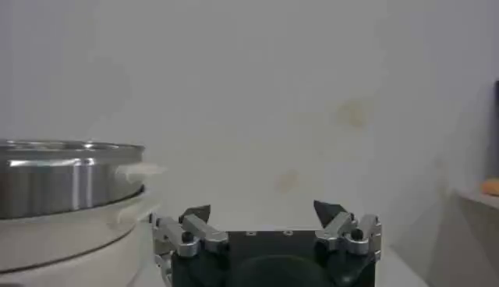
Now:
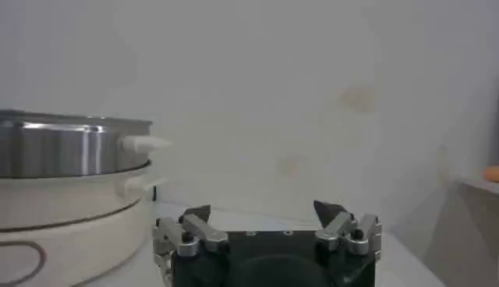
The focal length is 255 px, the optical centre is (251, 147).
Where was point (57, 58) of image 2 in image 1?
[51, 81]
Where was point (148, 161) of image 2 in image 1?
[141, 188]
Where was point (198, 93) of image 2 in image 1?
[192, 112]
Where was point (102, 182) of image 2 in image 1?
[94, 215]
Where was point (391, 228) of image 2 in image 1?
[391, 244]
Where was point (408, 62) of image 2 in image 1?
[400, 78]
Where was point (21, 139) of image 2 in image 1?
[9, 179]
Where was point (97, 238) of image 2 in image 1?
[88, 273]
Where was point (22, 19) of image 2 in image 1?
[16, 44]
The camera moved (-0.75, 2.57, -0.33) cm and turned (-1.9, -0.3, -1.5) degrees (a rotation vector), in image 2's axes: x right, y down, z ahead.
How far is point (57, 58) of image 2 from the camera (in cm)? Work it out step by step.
Match in image 1: (51, 81)
Lens distortion: small
Corrected for the turn = (51, 81) rotated by (1.9, 0.3, 1.5) degrees = (53, 67)
Disparity in y = 67 − 58 = 9 px, too small to triangulate
Depth ≈ 71.1 cm
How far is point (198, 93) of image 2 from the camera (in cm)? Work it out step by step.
Match in image 1: (192, 112)
Lens distortion: small
Corrected for the turn = (192, 112) rotated by (1.9, 0.3, 1.5) degrees = (194, 102)
Disparity in y = 102 − 93 = 9 px, too small to triangulate
Depth ≈ 65.7 cm
